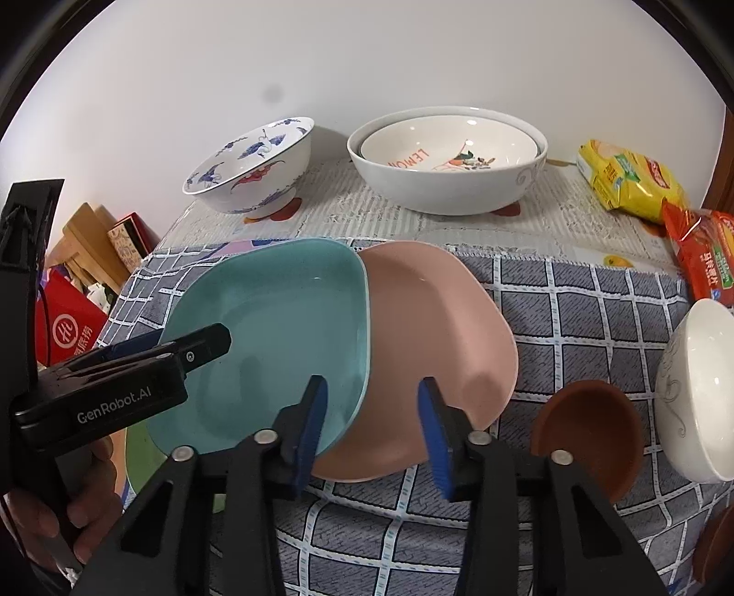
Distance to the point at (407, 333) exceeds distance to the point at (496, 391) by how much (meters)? 0.052 metres
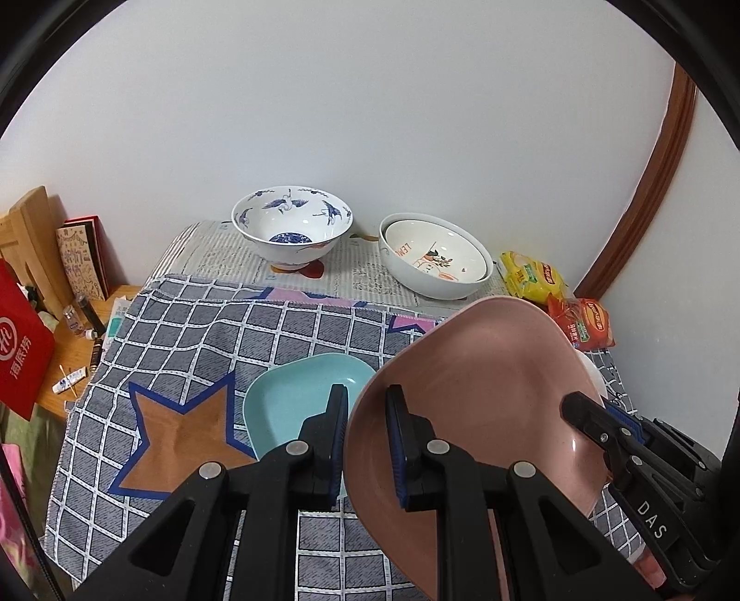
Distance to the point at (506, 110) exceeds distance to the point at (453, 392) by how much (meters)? 0.209 metres
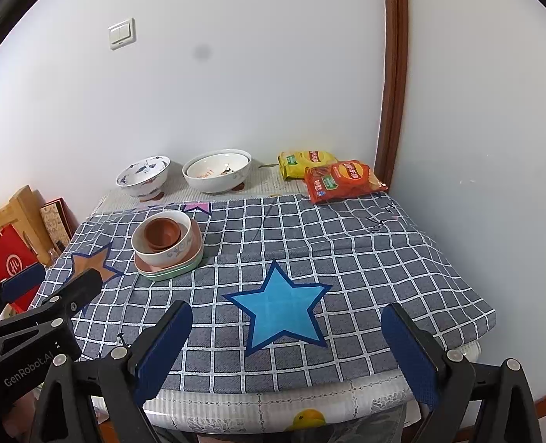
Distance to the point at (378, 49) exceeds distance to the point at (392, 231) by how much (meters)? 0.101 metres
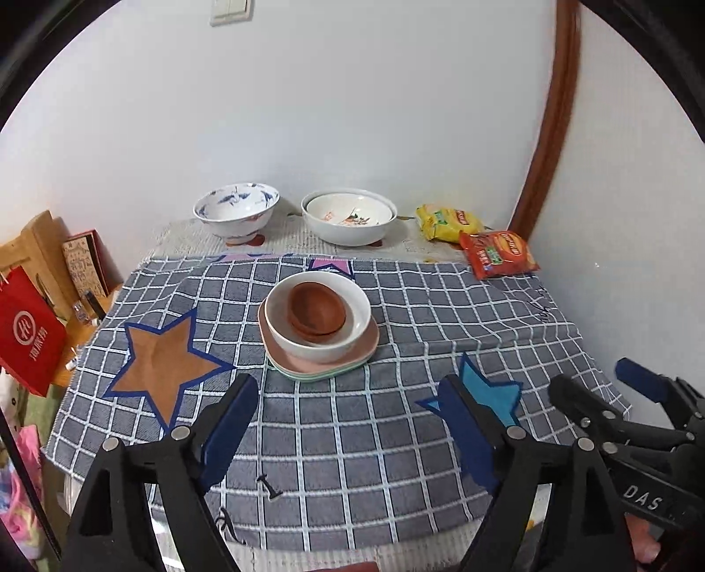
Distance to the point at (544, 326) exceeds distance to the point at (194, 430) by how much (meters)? 0.326 metres
